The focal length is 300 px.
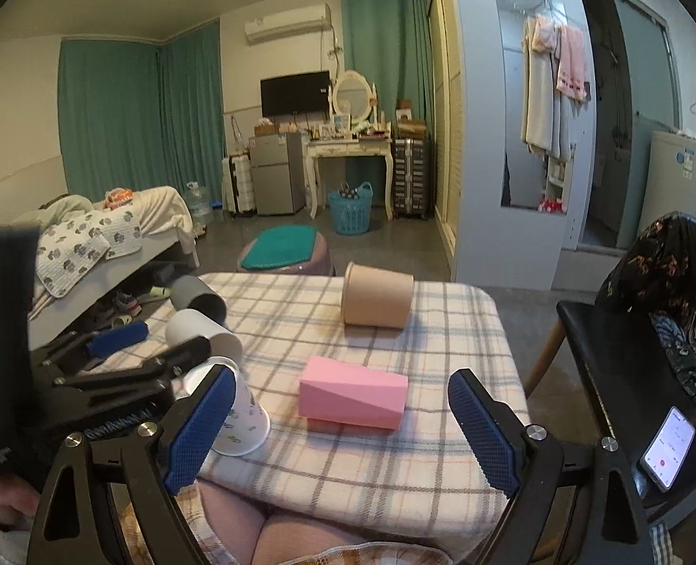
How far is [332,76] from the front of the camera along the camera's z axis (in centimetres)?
238.1

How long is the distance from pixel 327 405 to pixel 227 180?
9.853ft

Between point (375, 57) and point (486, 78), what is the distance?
5.829 feet

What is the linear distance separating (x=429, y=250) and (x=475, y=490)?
1.856 m

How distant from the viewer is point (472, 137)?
1138mm

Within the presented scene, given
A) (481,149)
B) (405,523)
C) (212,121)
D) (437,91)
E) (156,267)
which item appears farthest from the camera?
(212,121)

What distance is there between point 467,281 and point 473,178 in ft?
1.787

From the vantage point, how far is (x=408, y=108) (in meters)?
2.380

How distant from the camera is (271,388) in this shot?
0.321 metres

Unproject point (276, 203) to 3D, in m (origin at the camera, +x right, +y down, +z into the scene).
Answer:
(-0.709, -0.783, 2.792)

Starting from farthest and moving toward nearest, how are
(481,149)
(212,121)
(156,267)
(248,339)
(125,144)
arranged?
(212,121), (125,144), (156,267), (481,149), (248,339)

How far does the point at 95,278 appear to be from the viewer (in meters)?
1.017

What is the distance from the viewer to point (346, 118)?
2471 mm

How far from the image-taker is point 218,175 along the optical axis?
3151mm

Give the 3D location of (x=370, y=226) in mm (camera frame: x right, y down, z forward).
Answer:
(189, -465, 2424)

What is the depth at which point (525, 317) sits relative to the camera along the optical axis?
1224 mm

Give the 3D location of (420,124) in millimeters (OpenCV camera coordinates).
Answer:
(610, -1328, 2170)

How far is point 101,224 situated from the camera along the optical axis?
1.041m

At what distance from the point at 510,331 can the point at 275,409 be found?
118.1cm

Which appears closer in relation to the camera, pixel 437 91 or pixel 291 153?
pixel 437 91

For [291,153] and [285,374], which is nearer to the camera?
[285,374]

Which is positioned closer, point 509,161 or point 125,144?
point 509,161

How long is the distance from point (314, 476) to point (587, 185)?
1.690 m
